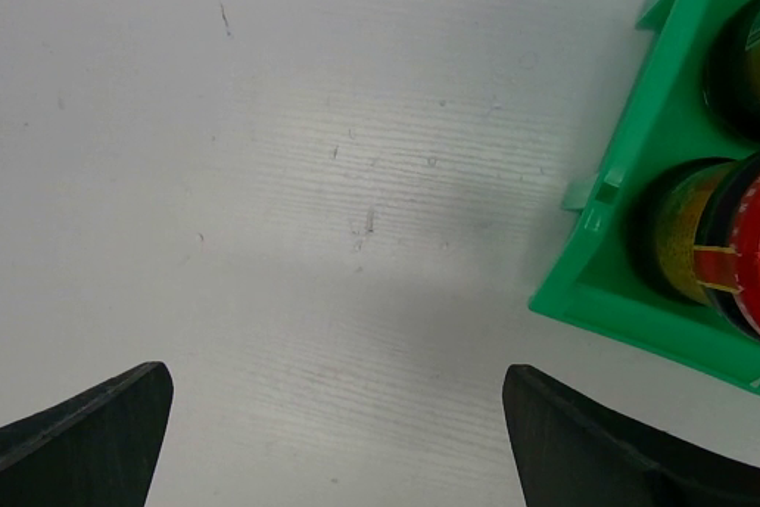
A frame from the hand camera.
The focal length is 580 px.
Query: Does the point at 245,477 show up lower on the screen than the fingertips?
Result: yes
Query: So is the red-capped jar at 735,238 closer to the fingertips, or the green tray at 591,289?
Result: the red-capped jar
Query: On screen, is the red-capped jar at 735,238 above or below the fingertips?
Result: above
